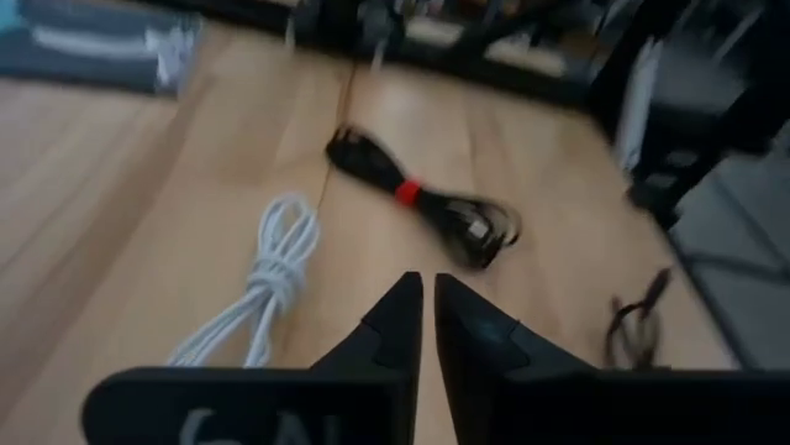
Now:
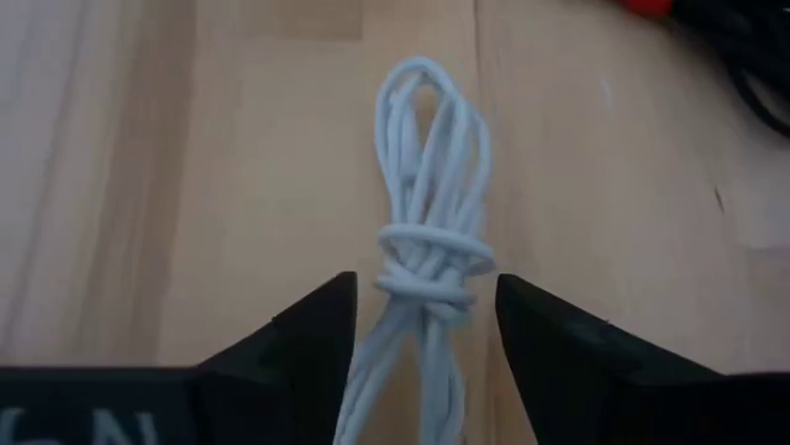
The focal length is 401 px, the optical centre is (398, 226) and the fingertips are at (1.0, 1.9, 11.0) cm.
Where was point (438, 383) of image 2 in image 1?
[265, 337]
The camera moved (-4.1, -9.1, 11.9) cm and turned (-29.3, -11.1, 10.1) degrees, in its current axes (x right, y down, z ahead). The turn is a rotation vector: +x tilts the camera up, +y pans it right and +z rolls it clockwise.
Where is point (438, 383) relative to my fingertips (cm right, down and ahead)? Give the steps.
In image 1: (265, 337)
Lens distortion: small
Without the rotation = (265, 337) rotated by (29.3, 11.1, -10.1) degrees = (352, 141)
Parallax in y = 141 - 383 = -242 px
Pixels from centre = 141 - 226 = -85 px
Depth = (focal length * move down - pixels from centre * move ahead) / parallax = (401 * (-9.1) - (-85) * 11.9) / (-242) = (-3649.1 - (-1011.5)) / (-242) = -2637.6 / (-242) = 10.9 cm
Right of the camera = (x - centre x) * depth / focal length = (438 - 398) * 10.9 / 401 = 1.1 cm
Down from the camera = (y - centre y) * depth / focal length = (383 - 226) * 10.9 / 401 = 4.3 cm
From the fingertips = (right, down, depth) - fingertips = (1.1, 4.3, 10.9) - (1.0, 1.9, 11.0) = (0.1, 2.4, -0.1) cm
Between the fingers? no
